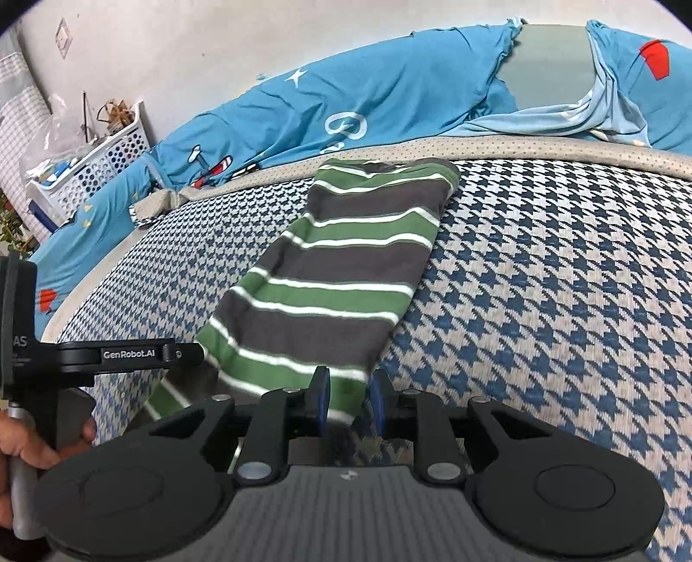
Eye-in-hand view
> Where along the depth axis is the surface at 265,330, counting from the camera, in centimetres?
26.6 cm.
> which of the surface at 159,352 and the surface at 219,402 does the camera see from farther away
The surface at 159,352.
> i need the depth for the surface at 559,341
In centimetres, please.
17.5 cm.
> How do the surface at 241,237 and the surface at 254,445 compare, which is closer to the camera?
The surface at 254,445.
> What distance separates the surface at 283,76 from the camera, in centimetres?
45.1 cm.
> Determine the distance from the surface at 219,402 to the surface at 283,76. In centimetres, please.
56.0 cm.
